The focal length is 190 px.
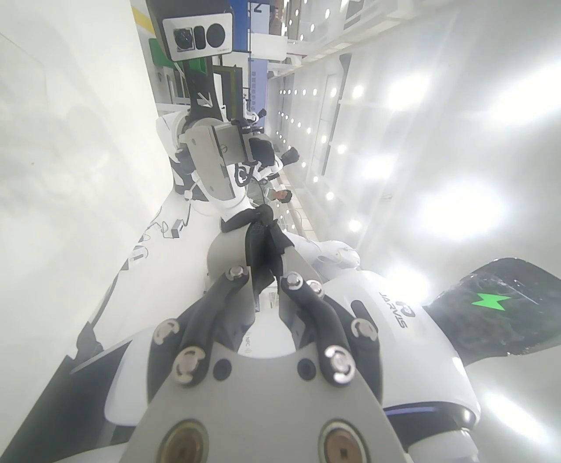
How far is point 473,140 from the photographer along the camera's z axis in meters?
3.354

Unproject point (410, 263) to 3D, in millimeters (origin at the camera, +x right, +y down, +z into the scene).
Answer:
(3231, 764, 4495)

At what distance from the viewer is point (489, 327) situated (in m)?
0.378

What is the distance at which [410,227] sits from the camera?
14.457 ft

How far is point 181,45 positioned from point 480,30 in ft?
18.188

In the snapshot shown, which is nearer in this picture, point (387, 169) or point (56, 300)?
point (56, 300)

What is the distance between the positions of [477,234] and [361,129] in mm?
3587

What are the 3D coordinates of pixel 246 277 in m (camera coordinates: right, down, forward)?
(-0.011, 0.023, 0.095)

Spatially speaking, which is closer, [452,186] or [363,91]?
[452,186]

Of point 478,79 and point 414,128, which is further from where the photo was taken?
point 414,128

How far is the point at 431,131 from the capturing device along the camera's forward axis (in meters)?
3.881

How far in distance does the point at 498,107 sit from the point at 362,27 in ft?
11.476

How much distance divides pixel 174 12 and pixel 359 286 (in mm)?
472

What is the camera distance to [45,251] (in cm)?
25.5

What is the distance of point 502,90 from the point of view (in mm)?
3017

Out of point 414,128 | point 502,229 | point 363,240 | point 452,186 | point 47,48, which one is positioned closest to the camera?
point 47,48

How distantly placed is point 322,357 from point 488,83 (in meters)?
5.225

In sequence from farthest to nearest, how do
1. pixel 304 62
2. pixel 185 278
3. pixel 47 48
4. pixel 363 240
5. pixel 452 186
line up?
pixel 304 62, pixel 363 240, pixel 452 186, pixel 185 278, pixel 47 48

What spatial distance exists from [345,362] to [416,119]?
18.309 ft

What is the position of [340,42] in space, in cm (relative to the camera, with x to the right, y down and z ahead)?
(188.9, -501.0, 524.1)

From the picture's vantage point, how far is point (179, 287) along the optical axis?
2142 mm

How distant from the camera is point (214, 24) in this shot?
0.563 ft

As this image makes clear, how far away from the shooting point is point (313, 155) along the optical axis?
23.602ft
